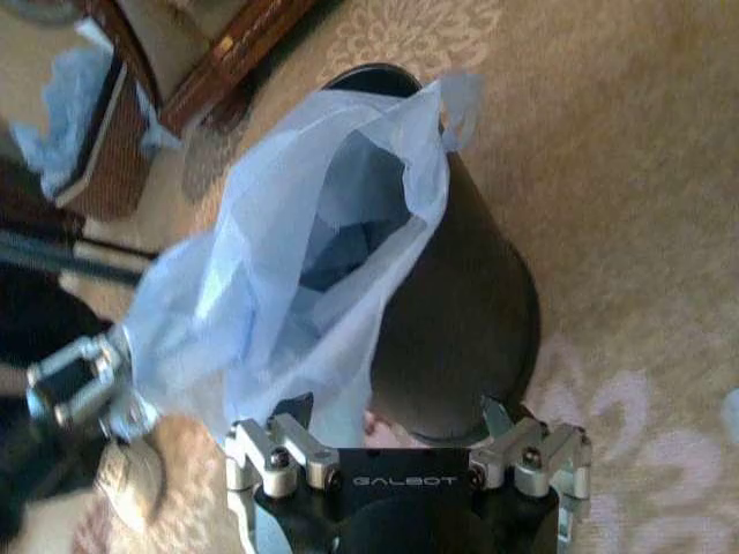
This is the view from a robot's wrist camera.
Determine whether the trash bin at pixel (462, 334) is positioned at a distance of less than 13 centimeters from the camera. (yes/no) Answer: No.
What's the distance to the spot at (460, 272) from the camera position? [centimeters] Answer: The camera is 30.1 centimeters from the spot at (460, 272).
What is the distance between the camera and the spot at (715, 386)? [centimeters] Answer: That's 33.0 centimeters.
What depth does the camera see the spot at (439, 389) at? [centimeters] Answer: Depth: 34.6 centimeters.
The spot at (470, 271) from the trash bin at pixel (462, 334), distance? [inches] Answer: The distance is about 1.7 inches.
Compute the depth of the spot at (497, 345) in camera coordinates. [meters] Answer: About 0.363 meters.
